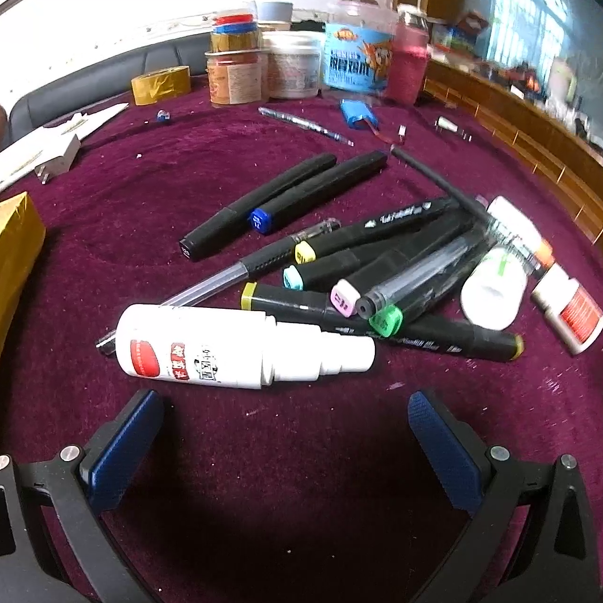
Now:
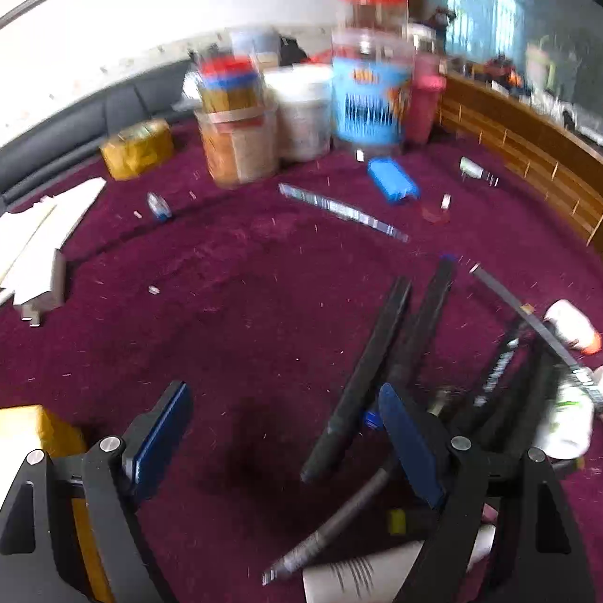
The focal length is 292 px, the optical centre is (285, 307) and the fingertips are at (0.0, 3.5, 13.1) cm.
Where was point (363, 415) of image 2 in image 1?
[250, 213]
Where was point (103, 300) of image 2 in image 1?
[100, 164]
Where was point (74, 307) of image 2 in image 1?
[77, 171]
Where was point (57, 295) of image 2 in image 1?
[67, 163]
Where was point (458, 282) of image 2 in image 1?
[391, 173]
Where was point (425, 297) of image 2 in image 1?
[344, 163]
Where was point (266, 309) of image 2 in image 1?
[214, 166]
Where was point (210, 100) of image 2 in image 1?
[216, 44]
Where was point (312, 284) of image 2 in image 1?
[256, 157]
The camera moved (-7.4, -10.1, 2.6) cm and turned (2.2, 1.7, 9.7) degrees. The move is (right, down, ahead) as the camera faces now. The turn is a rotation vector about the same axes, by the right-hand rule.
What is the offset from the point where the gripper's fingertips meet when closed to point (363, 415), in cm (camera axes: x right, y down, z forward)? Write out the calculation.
In image 1: (250, 213)
Lens distortion: small
With the camera's turn undone = (250, 213) rotated by (-2.2, -1.7, -9.7) degrees = (227, 233)
Shift in y = 233 - 415 = -182 px
Pixels from centre = 233 - 307 = -74 px
Depth = (focal length * move down - pixels from centre * move ahead) / shift = (292 * (-10.1) - (-74) * 2.6) / (-182) = (-2949.2 - (-192.4)) / (-182) = -2756.8 / (-182) = 15.1 cm
Right of the camera ~ 4.4 cm
Down from the camera ~ 6.1 cm
Offset = (right, down, depth) - fingertips = (4.4, 6.1, 15.1) - (0.0, 3.5, 13.1) = (4.4, 2.6, 2.0) cm
Between the fingers? no
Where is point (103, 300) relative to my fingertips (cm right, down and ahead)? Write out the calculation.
In image 1: (100, 164)
Lens distortion: too large to triangulate
Estimated depth ~ 20.8 cm
Right of the camera ~ -15.1 cm
Down from the camera ~ -0.6 cm
Offset = (right, down, depth) - fingertips = (-15.1, -0.6, 20.8) - (0.0, 3.5, 13.1) = (-15.1, -4.1, 7.7) cm
Between the fingers? no
